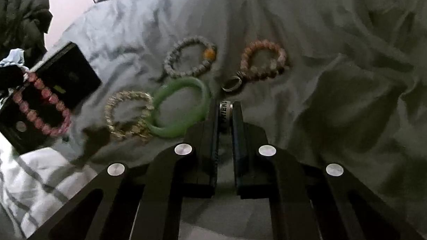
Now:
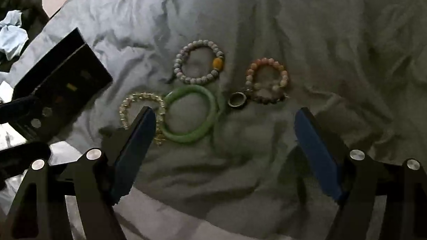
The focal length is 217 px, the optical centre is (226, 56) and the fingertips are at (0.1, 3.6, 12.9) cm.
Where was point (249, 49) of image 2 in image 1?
[241, 38]
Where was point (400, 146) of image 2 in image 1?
out of view
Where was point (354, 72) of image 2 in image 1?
[356, 33]
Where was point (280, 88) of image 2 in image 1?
[278, 64]
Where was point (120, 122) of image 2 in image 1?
[104, 120]
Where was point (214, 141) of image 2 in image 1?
[207, 128]
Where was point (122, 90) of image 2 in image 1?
[110, 91]
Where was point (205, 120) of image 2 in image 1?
[196, 108]
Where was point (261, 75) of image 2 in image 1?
[256, 60]
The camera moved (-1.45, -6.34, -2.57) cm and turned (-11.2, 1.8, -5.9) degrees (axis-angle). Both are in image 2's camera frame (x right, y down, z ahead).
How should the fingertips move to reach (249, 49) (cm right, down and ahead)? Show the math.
Match in image 1: (241, 38)
Lens distortion: small
With the camera's turn undone = (241, 38) rotated by (11.2, -1.8, 5.9) degrees = (239, -4)
Shift in y = -4 - 49 = -53 px
Pixels from centre = -4 - 56 = -60 px
Depth = (focal length * move down - pixels from centre * move ahead) / shift = (217 * (-6.34) - (-60) * (-2.57)) / (-53) = (-1375.78 - 154.2) / (-53) = -1529.98 / (-53) = 28.9 cm
Right of the camera = (x - centre x) * depth / focal length = (249 - 226) * 28.9 / 217 = 3.1 cm
Down from the camera = (y - centre y) * depth / focal length = (49 - 56) * 28.9 / 217 = -0.9 cm
From the fingertips = (right, down, depth) - fingertips = (3.1, -0.9, 28.9) - (0.1, 3.6, 12.9) = (3.0, -4.5, 16.0) cm
Would the fingertips close on that exact spot? no
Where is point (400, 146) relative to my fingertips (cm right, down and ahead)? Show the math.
Match in image 1: out of view, so can't triangulate
Depth by eye ~ 14.0 cm
Right of the camera ~ 16.3 cm
Down from the camera ~ 8.4 cm
From the fingertips = (right, down, depth) - fingertips = (16.3, 8.4, 14.0) - (0.1, 3.6, 12.9) = (16.2, 4.8, 1.1) cm
Would the fingertips close on that exact spot? no
